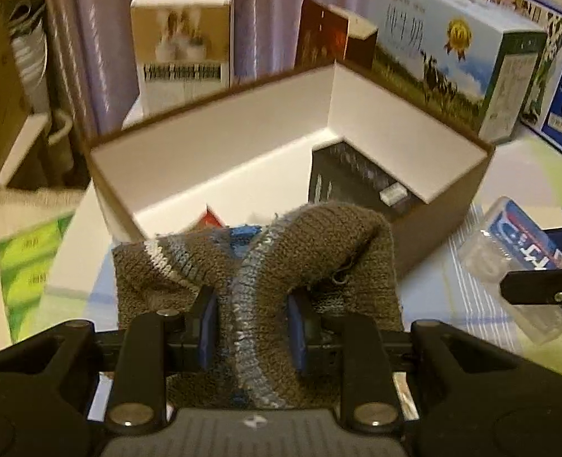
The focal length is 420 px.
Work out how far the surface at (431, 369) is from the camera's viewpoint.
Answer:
79 mm.
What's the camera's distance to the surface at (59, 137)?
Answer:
That's 1365 mm.
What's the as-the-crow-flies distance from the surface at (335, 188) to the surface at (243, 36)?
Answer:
It's about 1170 mm.
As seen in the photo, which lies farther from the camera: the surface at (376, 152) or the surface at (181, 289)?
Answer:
That would be the surface at (376, 152).
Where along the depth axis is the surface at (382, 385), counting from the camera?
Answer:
Around 71 mm.
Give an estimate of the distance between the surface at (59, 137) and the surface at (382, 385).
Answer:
Looks like 1584 mm.
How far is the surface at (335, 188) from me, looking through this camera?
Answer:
About 422 mm from the camera.
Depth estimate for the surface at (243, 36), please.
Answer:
Roughly 1378 mm from the viewpoint.
